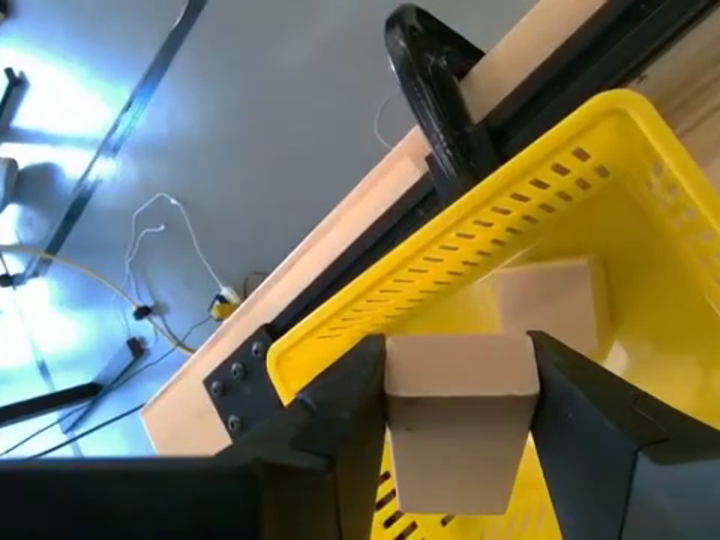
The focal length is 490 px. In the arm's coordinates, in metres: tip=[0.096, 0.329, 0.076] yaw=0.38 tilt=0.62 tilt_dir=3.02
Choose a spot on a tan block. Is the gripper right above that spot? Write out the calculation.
Tan block: at (456, 420)
Where the gripper would land: (456, 359)
Error right in the picture ~ 0.006 m
Error up in the picture ~ -0.009 m
Picture right, in the arm's axes = (cos(yaw), sin(yaw)) = (cos(0.38), sin(0.38)) = (0.929, 0.371)
Picture up, in the arm's axes = (-sin(yaw), cos(yaw)) = (-0.371, 0.929)
Move = error right * picture right + error up * picture up = 0.006 * (0.929, 0.371) + (-0.009) * (-0.371, 0.929) = (0.009, -0.006) m
New position = tip + move = (0.096, 0.329) + (0.009, -0.006) = (0.105, 0.323) m
Distance to move = sqrt(0.009**2 + (-0.006)**2) = 0.011 m
Lined up (within 0.02 m)? 0.011 < 0.02, so yes
